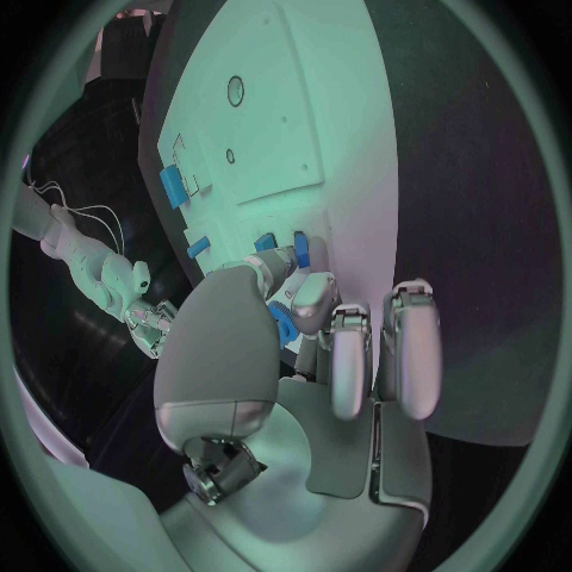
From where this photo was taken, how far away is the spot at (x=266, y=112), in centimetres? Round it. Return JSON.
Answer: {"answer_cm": 9}
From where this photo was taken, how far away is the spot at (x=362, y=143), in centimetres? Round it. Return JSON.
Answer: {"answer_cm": 8}
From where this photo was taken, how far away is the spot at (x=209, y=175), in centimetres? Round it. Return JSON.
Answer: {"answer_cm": 18}
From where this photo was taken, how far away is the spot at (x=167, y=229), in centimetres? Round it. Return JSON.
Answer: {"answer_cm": 47}
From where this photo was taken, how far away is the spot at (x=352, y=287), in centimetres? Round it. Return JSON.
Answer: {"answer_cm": 14}
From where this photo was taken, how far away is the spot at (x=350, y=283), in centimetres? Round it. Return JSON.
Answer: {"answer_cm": 14}
